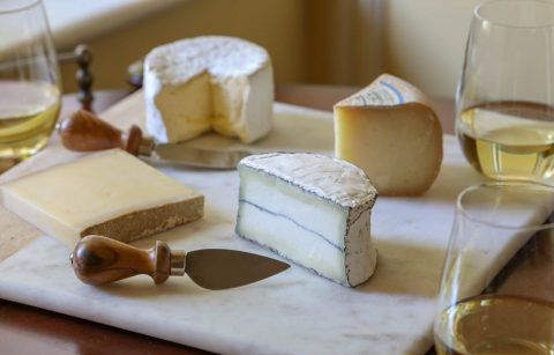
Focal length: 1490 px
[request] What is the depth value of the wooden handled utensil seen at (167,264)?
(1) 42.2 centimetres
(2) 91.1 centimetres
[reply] (2)
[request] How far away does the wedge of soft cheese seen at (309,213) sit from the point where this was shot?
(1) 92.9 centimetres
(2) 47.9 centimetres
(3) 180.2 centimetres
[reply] (1)
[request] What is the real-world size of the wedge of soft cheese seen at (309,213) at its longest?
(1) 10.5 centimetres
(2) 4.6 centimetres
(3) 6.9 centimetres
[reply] (1)
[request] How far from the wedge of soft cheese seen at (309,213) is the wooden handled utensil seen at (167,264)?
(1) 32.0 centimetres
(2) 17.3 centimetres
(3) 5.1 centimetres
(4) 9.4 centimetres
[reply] (4)
